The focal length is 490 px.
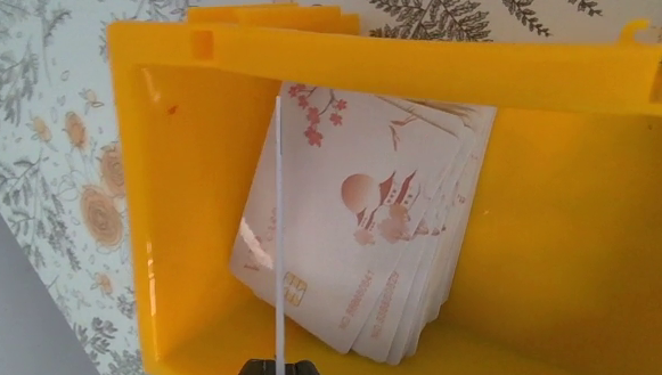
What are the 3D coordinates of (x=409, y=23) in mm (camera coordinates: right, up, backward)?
(25, 53, -167)

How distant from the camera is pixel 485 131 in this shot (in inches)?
5.68

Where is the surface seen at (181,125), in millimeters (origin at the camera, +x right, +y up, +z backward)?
(-45, 18, -143)

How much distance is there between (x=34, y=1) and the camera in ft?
0.84

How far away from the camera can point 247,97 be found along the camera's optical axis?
16.1 centimetres

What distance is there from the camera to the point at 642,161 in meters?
0.15

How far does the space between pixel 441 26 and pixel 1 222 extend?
0.40m

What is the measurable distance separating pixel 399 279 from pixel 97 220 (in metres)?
0.22

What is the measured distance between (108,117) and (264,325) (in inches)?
6.00

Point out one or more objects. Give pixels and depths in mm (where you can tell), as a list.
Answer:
- orange tray (471, 60): 87 mm
- thin pale card (279, 254)

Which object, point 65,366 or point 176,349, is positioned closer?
point 176,349

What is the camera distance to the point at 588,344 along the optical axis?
0.551 feet

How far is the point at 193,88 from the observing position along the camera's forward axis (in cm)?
14.2

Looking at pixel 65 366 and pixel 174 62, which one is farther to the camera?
pixel 65 366

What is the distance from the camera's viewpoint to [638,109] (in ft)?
0.26

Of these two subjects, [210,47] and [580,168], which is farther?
[580,168]

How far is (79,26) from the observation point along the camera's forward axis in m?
0.24

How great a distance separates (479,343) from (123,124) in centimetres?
14.1
